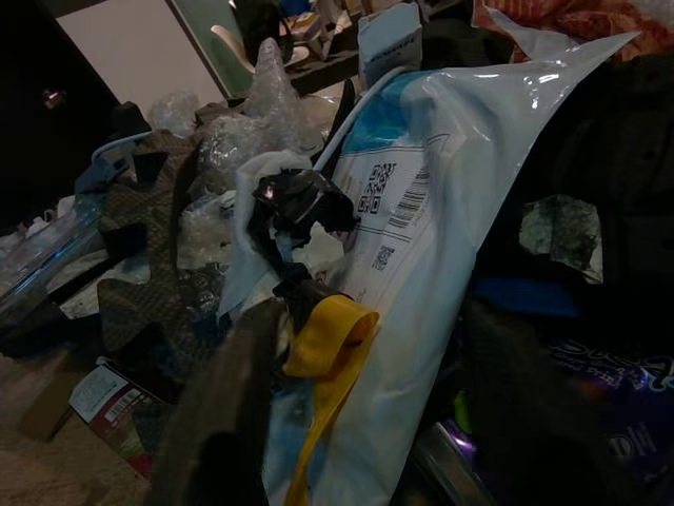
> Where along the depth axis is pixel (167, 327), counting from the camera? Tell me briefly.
The camera sees pixel (167, 327) at a depth of 8.0 inches.
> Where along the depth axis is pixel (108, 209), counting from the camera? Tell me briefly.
The camera sees pixel (108, 209) at a depth of 10.0 inches.
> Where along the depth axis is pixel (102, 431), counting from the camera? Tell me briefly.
The camera sees pixel (102, 431) at a depth of 8.5 inches.
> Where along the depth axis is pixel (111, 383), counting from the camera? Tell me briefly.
The camera sees pixel (111, 383) at a depth of 9.3 inches.
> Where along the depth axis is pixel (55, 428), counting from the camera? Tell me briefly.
The camera sees pixel (55, 428) at a depth of 10.8 inches.
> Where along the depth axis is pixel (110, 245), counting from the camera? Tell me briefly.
The camera sees pixel (110, 245) at a depth of 9.8 inches.
